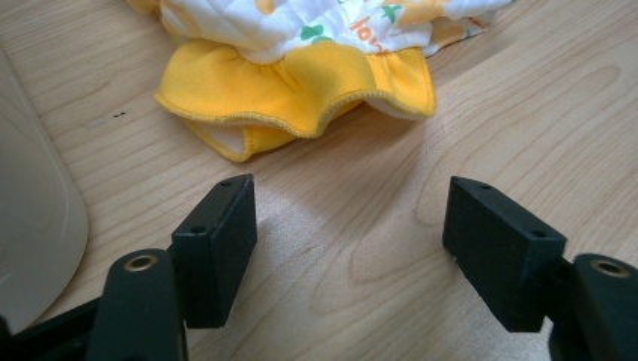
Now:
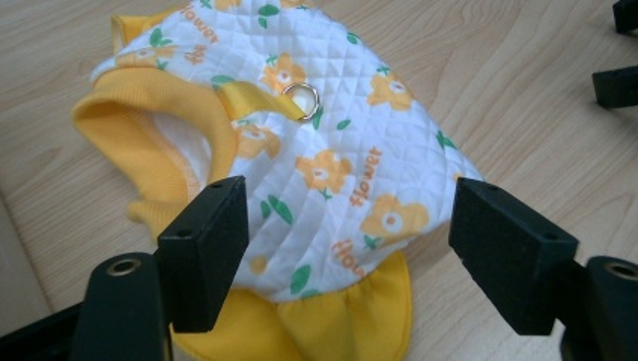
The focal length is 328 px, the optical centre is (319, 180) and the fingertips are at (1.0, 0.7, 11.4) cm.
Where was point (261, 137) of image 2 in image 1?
out of view
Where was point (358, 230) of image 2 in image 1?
[376, 6]
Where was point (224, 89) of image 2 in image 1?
out of view
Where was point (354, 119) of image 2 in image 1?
out of view
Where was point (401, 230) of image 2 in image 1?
[422, 3]
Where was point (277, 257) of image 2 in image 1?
[287, 7]
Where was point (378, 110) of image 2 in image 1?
out of view
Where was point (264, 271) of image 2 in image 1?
[271, 13]
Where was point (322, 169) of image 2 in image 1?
out of view
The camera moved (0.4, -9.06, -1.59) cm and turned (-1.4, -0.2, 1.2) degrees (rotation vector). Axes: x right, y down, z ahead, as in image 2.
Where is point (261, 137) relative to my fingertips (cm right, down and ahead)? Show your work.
Match in image 1: out of view, so can't triangulate
Estimated depth ≈ 14.1 cm
Right of the camera = (x − centre x) × depth / focal length = (261 − 319) × 14.1 / 328 = -2.5 cm
Down from the camera = (y − centre y) × depth / focal length = (137 − 180) × 14.1 / 328 = -1.8 cm
Offset = (right, down, depth) − fingertips = (-2.5, -1.8, 14.1) − (1.0, 0.7, 11.4) = (-3.5, -2.5, 2.7) cm
Would the fingertips close on that exact spot? no
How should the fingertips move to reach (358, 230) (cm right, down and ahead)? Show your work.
Match in image 1: (376, 6)
Lens distortion: small
Without the rotation = (376, 6) rotated by (1.4, 0.2, -1.2) degrees = (374, -6)
Disparity in y = -6 − 230 = -236 px
Pixels from centre = -6 − 180 = -186 px
Depth = (focal length × move down − pixels from centre × move ahead) / disparity = (328 × (-9.06) − (-186) × (-1.59)) / (-236) = (-2971.68 − 295.74) / (-236) = -3267.42 / (-236) = 13.8 cm
Right of the camera = (x − centre x) × depth / focal length = (358 − 319) × 13.8 / 328 = 1.6 cm
Down from the camera = (y − centre y) × depth / focal length = (230 − 180) × 13.8 / 328 = 2.1 cm
Offset = (right, down, depth) − fingertips = (1.6, 2.1, 13.8) − (1.0, 0.7, 11.4) = (0.6, 1.4, 2.4) cm
Would the fingertips close on that exact spot? no
